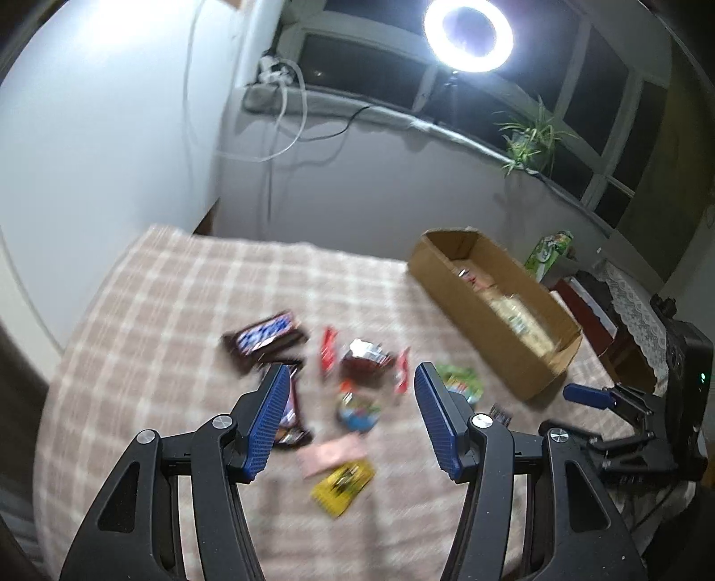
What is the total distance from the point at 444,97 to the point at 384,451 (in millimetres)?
828

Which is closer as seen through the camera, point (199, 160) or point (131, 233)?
point (131, 233)

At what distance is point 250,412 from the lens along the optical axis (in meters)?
0.078

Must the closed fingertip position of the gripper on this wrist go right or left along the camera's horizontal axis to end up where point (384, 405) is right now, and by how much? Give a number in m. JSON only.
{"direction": "right", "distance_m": 0.029}

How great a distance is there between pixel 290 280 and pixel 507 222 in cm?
81.1

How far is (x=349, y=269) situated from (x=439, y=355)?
0.527 feet

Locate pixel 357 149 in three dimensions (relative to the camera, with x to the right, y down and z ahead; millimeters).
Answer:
(14, -380, 632)

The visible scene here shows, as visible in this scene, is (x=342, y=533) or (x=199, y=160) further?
(x=199, y=160)

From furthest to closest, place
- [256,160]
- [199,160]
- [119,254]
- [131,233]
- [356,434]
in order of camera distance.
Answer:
[256,160] > [199,160] > [131,233] > [119,254] > [356,434]

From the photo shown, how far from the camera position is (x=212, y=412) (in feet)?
0.598

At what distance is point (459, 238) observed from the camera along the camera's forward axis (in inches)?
16.73

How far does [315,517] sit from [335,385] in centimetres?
11.8

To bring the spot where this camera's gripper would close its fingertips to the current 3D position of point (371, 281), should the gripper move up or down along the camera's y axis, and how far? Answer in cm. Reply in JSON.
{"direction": "up", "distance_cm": 5.5}

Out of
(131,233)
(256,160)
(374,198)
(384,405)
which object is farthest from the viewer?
(374,198)

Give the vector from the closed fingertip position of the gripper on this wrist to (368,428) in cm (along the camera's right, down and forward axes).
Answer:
(1.3, 7.4, 8.0)

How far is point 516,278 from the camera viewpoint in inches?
15.73

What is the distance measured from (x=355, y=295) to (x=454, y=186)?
0.582 meters

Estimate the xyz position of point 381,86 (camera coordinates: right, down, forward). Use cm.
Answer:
(14.7, -106.3, 108.5)

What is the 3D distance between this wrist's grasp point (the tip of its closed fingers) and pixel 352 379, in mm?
118

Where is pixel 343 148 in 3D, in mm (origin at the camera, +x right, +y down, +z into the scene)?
(-21, -380, 627)

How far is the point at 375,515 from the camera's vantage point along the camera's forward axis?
155 mm

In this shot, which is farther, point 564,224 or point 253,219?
point 564,224

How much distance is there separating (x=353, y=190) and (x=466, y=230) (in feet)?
1.274

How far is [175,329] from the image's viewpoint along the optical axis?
224mm

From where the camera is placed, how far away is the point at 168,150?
0.326 metres

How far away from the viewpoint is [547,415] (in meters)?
0.255

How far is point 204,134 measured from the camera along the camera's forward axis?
44.6 cm
